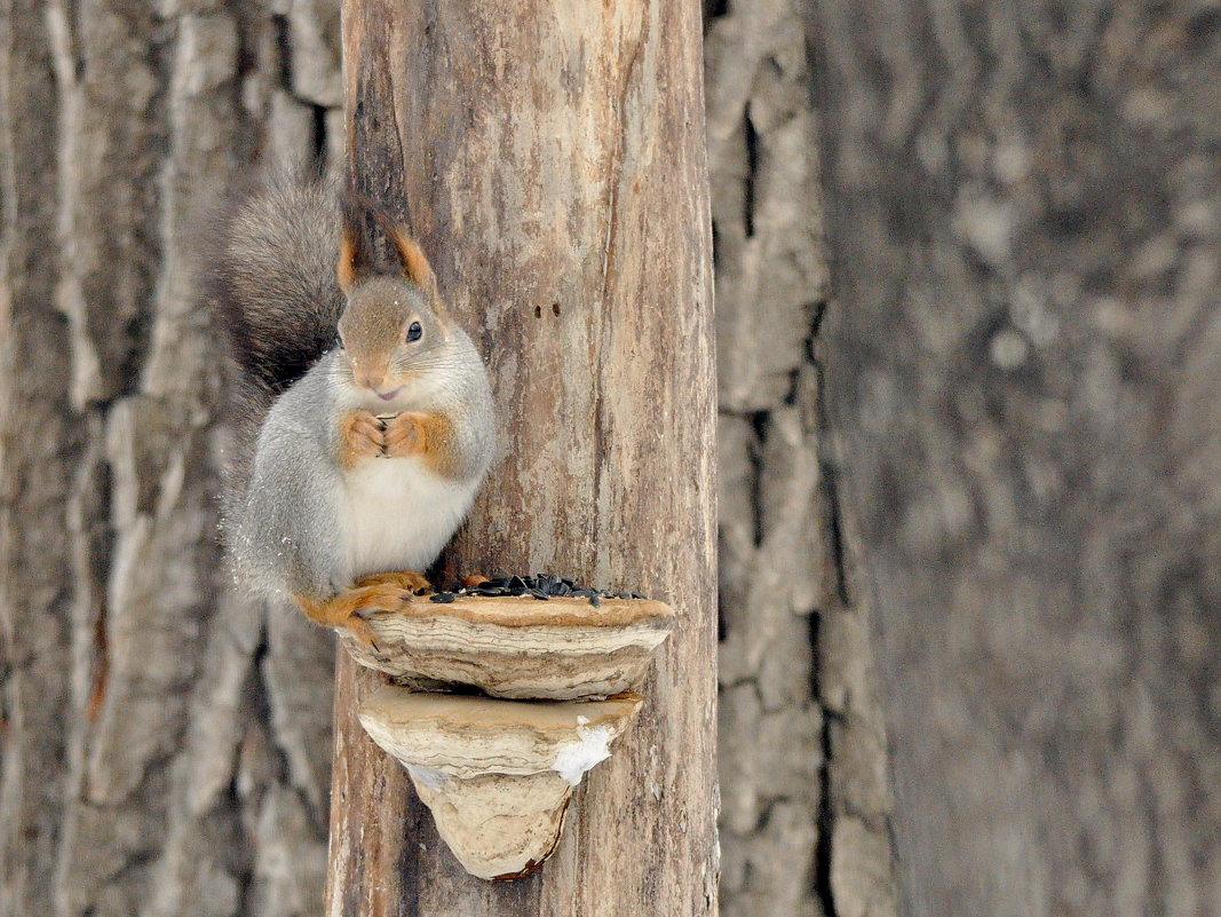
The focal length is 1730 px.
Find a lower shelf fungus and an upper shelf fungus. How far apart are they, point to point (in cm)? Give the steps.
Lower shelf fungus: pixel (496, 766), depth ≈ 78.4 cm
Upper shelf fungus: pixel (517, 643), depth ≈ 77.3 cm
Offset across the image ≈ 5.8 cm
Depth offset = 78.4 - 77.3 = 1.1 cm
Straight-line distance = sqrt(offset across the image^2 + depth offset^2) = sqrt(5.8^2 + 1.1^2) = 5.9 cm
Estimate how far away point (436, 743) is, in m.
0.778
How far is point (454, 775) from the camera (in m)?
0.793
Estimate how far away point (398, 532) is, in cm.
88.3
